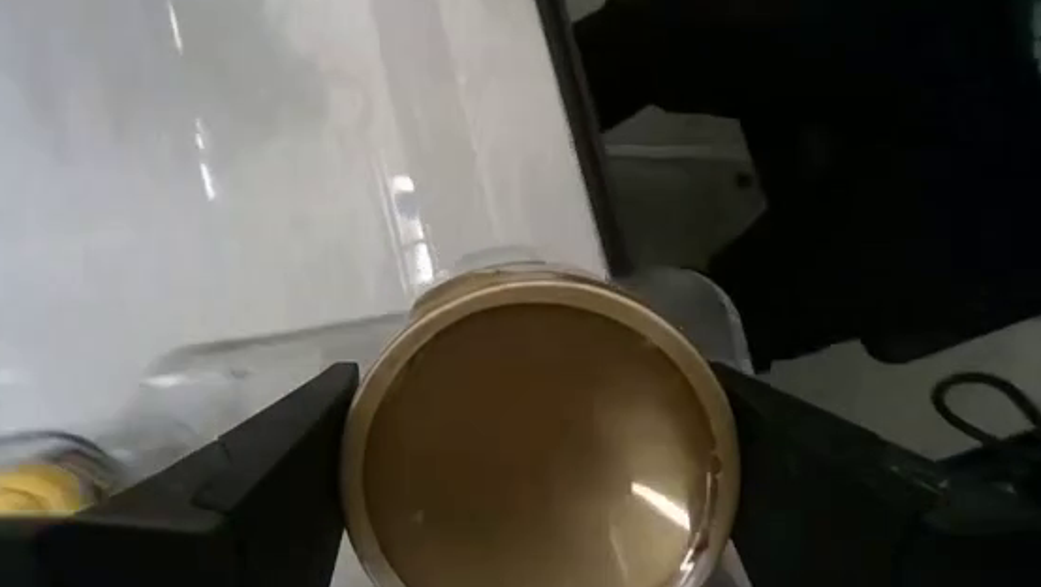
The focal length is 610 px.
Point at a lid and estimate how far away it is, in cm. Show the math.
Position in the image: (361, 486)
Endpoints: (344, 441), (737, 441)
Span in the image = 737 - 344 = 393 px
Real span ≈ 5.7 cm
Depth = focal length × real span / span in the image = 610 × 5.7 / 393 = 8.8 cm
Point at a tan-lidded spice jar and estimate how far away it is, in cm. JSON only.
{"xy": [536, 456], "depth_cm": 9.5}
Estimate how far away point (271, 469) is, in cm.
6.8
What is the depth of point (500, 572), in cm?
9.4
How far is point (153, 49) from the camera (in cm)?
34.1
